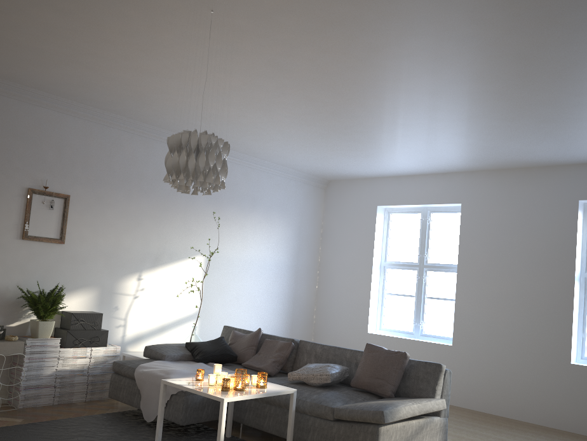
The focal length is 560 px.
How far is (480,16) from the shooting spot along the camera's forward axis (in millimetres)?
3080

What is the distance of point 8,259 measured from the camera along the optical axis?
16.2 feet

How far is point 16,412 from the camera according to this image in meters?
4.60

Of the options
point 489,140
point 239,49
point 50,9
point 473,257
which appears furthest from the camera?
point 473,257

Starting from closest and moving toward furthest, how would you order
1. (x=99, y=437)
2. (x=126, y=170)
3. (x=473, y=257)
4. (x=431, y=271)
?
1. (x=99, y=437)
2. (x=126, y=170)
3. (x=473, y=257)
4. (x=431, y=271)

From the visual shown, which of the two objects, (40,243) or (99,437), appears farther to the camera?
(40,243)

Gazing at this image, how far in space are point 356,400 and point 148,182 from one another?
3231mm

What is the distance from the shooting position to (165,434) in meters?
4.37

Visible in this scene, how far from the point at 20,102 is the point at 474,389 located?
561cm

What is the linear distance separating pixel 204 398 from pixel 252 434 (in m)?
0.51

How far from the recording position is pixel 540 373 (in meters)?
6.01

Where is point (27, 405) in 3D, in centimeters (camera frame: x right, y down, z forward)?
(-229, 159, 478)

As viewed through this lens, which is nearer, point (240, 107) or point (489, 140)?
point (240, 107)

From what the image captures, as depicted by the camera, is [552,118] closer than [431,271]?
Yes

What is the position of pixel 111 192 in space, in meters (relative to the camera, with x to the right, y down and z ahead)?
(-1.85, -0.28, 5.70)

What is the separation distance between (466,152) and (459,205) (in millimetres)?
1197

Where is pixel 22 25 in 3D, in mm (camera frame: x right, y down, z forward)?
(-1770, -1269, 3699)

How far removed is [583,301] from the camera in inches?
238

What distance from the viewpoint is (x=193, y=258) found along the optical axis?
6.21m

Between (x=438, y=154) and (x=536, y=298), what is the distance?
189 cm

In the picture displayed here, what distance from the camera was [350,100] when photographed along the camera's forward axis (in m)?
4.64

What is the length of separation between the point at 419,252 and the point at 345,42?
14.3ft

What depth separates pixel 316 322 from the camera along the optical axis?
8.08m
